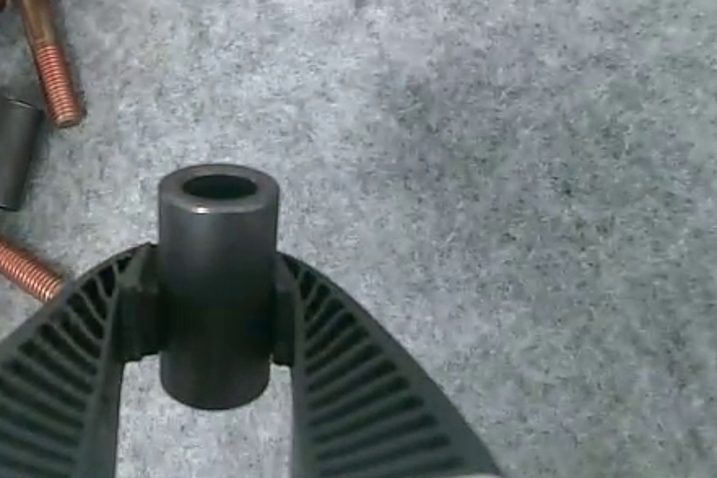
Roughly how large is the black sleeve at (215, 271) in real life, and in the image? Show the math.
Actual size ≈ 4.0 cm
Opposite edges: (212, 409), (219, 165)
Size in the image = √((219 - 212)² + (409 - 165)²) = 244 px
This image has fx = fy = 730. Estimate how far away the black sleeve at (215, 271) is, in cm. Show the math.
Depth = focal length × actual size / size in the image = 730 × 4.0 / 244 = 12.0 cm
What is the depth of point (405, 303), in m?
0.205
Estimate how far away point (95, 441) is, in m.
0.089
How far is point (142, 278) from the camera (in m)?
0.117
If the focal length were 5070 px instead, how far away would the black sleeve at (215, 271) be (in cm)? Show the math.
Depth = focal length × actual size / size in the image = 5070 × 4.0 / 244 = 83.1 cm
